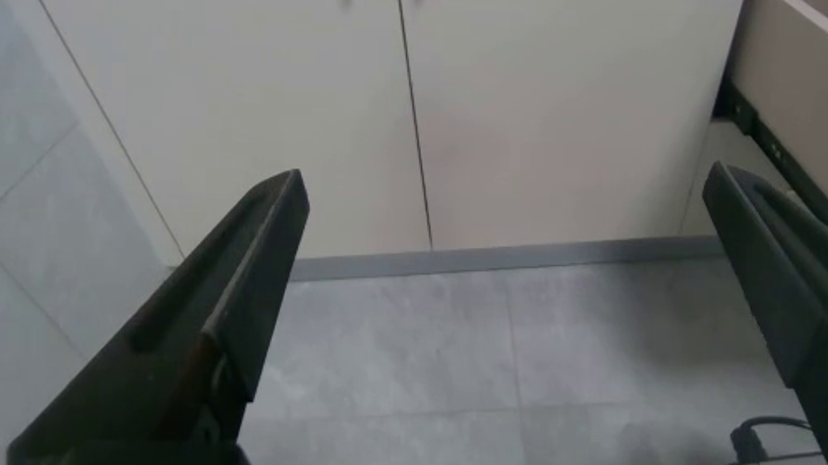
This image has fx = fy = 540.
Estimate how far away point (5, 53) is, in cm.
58.3
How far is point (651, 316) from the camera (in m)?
0.91
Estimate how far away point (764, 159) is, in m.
0.80
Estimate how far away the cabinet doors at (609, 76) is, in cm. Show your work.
True size ~ 40.4 cm
Edges: (413, 76), (719, 76)
Apparent size = 719 - 413 = 306 px
Depth = focal length * true size / apparent size = 540 * 40.4 / 306 = 71.3 cm
